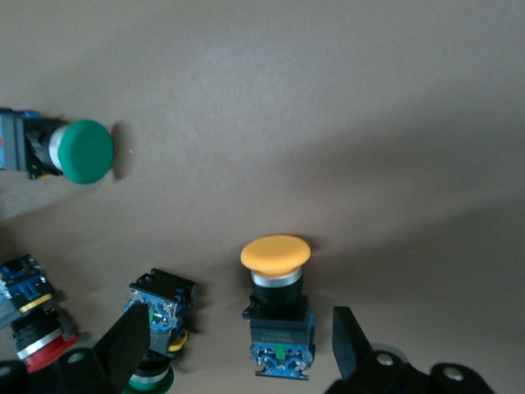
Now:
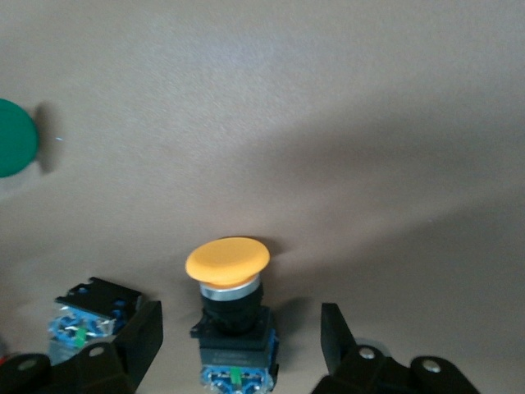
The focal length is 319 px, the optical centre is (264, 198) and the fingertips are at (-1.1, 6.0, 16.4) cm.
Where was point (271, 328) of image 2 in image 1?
[310, 313]
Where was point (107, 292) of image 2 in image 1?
[168, 281]
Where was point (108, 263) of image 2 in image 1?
[168, 257]
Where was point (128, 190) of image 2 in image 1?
[187, 194]
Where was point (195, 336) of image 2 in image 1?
[246, 318]
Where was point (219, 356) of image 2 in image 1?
[267, 335]
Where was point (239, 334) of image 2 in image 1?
[284, 316]
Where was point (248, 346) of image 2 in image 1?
[292, 326]
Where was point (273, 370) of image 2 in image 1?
[311, 349]
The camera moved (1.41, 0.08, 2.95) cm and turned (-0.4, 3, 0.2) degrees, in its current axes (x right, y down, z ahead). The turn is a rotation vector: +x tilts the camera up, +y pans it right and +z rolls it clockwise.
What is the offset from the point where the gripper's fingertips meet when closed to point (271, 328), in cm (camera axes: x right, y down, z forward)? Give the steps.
Same point in image 1: (310, 313)
Lens distortion: small
With the camera's turn undone = (310, 313) rotated by (0.4, -3, -0.2) degrees = (293, 310)
Parallax in x = 293 - 271 = 22 px
Pixels from centre = 293 - 264 = 29 px
Depth = (focal length · move right - pixels from centre · move ahead) / parallax = (319 · 1.41 - 29 · 2.95) / 22 = (449.79 - 85.55) / 22 = 364.24 / 22 = 16.6 cm
Right of the camera = (x - centre x) · depth / focal length = (271 - 264) · 16.6 / 319 = 0.4 cm
Down from the camera = (y - centre y) · depth / focal length = (328 - 198) · 16.6 / 319 = 6.8 cm
Offset = (right, down, depth) - fingertips = (0.4, 6.8, 16.6) - (-1.1, 6.0, 16.4) = (1.5, 0.8, 0.2) cm
Would closing now pinch that exact spot? yes
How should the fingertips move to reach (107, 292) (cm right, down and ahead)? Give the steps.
Same point in image 1: (168, 281)
Lens distortion: small
With the camera's turn undone = (168, 281) rotated by (0.4, -3, -0.2) degrees = (150, 280)
Parallax in x = 150 - 107 = 43 px
Pixels from centre = 150 - 264 = -114 px
Depth = (focal length · move right - pixels from centre · move ahead) / parallax = (319 · 1.41 - (-114) · 2.95) / 43 = (449.79 - (-336.3)) / 43 = 786.09 / 43 = 18.3 cm
Right of the camera = (x - centre x) · depth / focal length = (107 - 264) · 18.3 / 319 = -9.0 cm
Down from the camera = (y - centre y) · depth / focal length = (292 - 198) · 18.3 / 319 = 5.4 cm
Offset = (right, down, depth) - fingertips = (-9.0, 5.4, 18.3) - (-1.1, 6.0, 16.4) = (-7.9, -0.6, 1.9) cm
Would closing now pinch that exact spot? no
